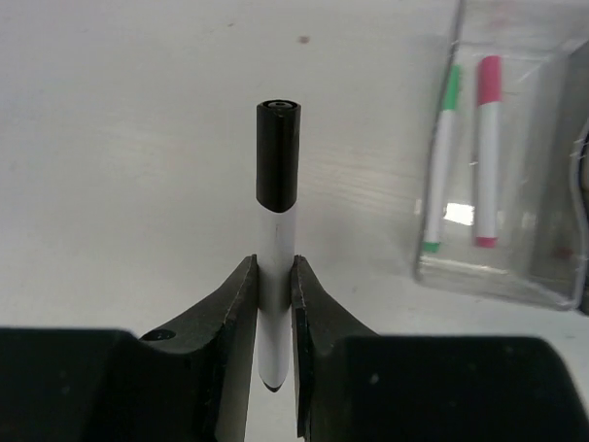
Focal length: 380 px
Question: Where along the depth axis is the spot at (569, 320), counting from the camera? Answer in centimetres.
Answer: 24.8 centimetres, roughly.

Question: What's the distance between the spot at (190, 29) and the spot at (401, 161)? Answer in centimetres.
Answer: 18.4 centimetres

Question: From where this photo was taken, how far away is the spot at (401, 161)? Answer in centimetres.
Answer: I'd estimate 26.2 centimetres.

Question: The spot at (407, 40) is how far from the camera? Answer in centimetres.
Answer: Maybe 26.0 centimetres.

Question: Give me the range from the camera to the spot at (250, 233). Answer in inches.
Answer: Its depth is about 10.9 inches.

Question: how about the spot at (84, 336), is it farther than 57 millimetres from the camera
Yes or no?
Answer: No.

